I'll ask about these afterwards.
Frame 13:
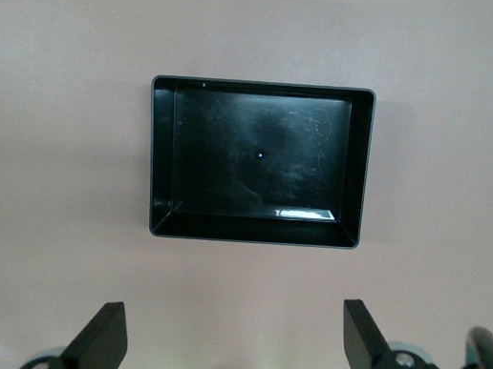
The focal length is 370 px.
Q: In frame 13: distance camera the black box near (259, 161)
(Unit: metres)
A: 0.649 meters
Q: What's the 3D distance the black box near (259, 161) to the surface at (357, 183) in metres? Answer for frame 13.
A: 0.172 meters
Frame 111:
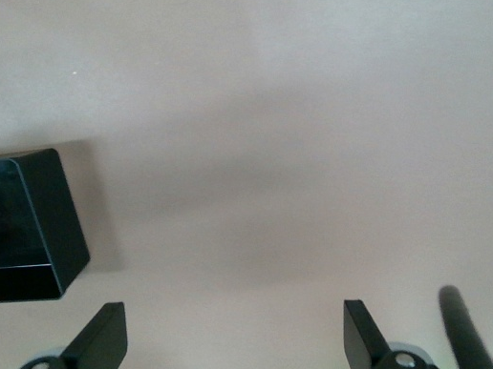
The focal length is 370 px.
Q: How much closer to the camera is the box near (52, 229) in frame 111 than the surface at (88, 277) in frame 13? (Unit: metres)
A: 0.116 meters
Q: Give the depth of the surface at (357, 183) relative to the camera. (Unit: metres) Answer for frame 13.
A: 0.587 meters
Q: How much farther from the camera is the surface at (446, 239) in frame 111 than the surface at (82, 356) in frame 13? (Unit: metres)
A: 0.466 meters
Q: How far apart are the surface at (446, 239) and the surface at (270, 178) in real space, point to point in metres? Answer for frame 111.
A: 0.299 meters
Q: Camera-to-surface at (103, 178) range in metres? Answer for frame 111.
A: 0.654 meters
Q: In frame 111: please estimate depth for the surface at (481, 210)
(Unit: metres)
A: 0.559 meters
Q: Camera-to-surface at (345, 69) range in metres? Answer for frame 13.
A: 0.608 meters
